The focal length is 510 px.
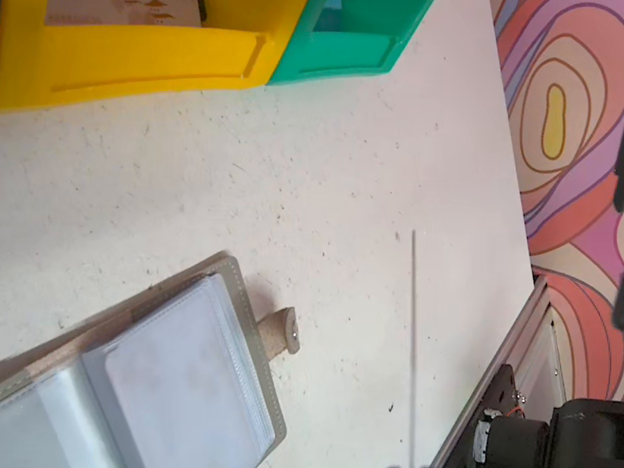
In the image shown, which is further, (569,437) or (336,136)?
(569,437)

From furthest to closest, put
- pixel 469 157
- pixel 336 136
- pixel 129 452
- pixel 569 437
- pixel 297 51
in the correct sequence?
pixel 469 157
pixel 569 437
pixel 336 136
pixel 297 51
pixel 129 452

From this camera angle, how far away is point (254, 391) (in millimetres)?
276

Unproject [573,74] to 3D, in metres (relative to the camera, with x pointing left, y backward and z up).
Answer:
(-0.340, -0.604, 0.194)

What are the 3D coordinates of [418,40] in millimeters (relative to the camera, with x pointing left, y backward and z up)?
(-98, -443, 164)

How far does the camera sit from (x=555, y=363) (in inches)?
27.93

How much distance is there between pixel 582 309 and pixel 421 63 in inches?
17.81

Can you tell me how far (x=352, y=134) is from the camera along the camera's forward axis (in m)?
0.36

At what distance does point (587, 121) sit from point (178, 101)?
0.56 metres

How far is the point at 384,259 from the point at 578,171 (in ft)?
1.32

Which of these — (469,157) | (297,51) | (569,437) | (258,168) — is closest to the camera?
(297,51)

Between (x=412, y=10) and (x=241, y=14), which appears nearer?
(x=241, y=14)

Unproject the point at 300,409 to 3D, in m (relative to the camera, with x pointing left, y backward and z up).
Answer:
(0.004, -0.315, -0.098)

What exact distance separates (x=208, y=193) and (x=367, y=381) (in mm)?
178

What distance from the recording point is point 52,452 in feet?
0.67

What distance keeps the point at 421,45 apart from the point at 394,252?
18.3 cm

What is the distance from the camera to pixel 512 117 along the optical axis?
671mm

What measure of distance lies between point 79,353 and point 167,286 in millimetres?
46

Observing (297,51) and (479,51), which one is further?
(479,51)

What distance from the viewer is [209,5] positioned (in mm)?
255

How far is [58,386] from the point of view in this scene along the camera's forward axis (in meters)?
0.21

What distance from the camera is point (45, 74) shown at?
176 millimetres

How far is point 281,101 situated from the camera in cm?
31.2
